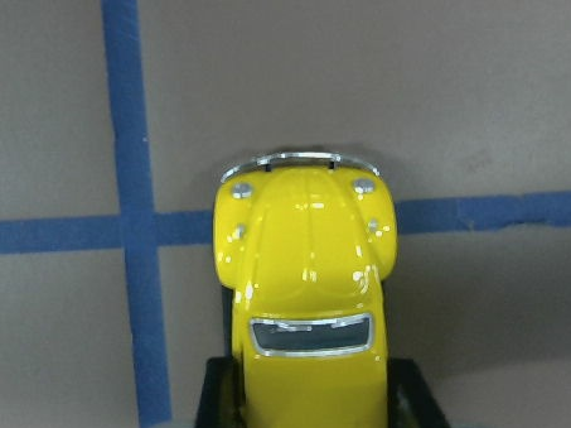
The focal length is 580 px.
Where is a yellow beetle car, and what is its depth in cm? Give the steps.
Location: (305, 222)
Opposite edges: (232, 318), (383, 318)
Apparent size = 383 - 232 = 151 px
True size: about 3.7 cm
Depth = focal length * true size / apparent size = 580 * 3.7 / 151 = 14.2 cm
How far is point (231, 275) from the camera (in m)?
0.148
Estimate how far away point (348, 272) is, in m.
0.141
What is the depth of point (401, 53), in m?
0.167
